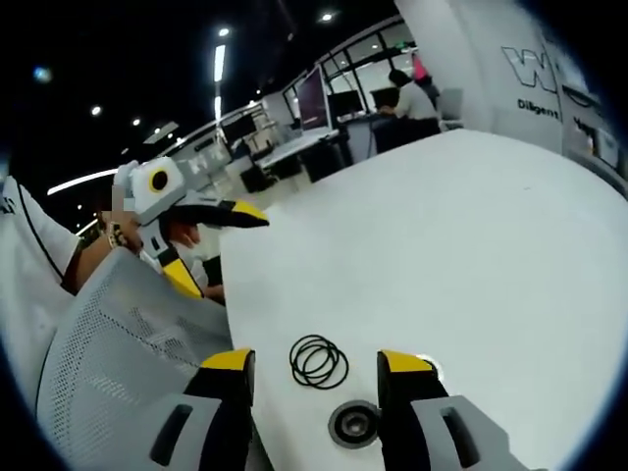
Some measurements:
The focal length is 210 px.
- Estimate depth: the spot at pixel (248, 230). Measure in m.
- Roughly 0.478 metres.
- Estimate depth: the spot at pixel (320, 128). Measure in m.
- Roughly 0.624 metres.
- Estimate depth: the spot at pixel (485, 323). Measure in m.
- Roughly 0.142 metres.
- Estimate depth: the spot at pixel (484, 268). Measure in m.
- Roughly 0.187 metres.
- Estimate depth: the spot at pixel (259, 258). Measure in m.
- Roughly 0.359 metres.
